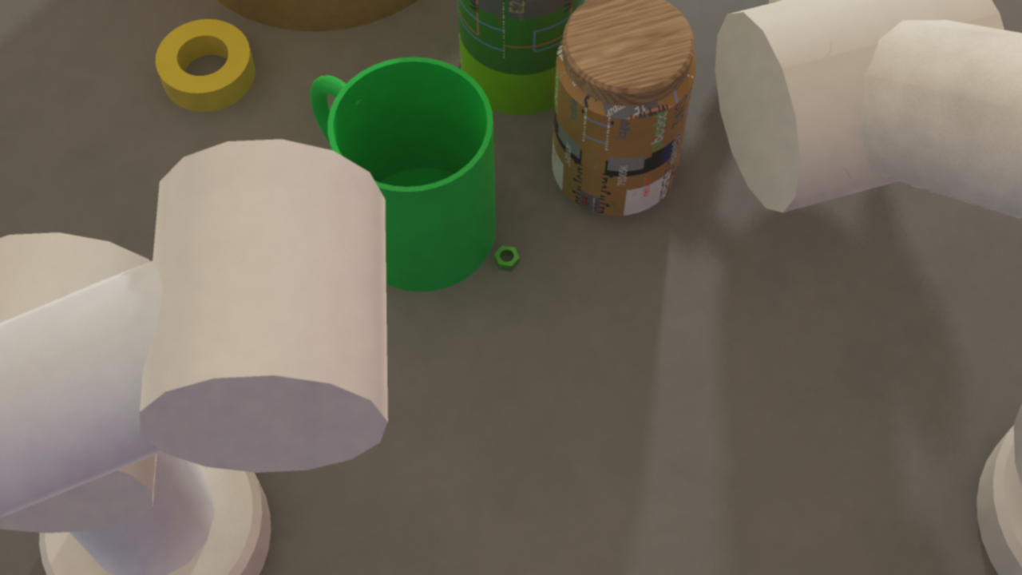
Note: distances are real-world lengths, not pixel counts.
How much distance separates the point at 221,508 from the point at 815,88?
0.352 meters

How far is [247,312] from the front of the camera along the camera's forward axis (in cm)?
42.7

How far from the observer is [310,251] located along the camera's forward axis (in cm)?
44.4

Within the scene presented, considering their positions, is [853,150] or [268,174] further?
[853,150]

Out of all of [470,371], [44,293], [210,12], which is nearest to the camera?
[44,293]

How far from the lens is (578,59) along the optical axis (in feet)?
2.244

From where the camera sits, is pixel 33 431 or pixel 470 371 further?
pixel 470 371

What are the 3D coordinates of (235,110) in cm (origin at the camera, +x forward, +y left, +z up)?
(81.9, 17.2, 11.1)

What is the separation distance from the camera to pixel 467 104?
0.717 metres

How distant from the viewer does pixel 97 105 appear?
2.696 feet

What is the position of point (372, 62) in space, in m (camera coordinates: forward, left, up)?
(0.837, 0.088, 0.144)

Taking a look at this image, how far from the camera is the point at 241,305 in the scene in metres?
0.428

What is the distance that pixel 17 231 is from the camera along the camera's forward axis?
2.549ft

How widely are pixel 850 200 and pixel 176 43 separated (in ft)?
1.400

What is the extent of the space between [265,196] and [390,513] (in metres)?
0.286

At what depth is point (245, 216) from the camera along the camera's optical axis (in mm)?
445

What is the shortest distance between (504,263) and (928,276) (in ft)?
0.806
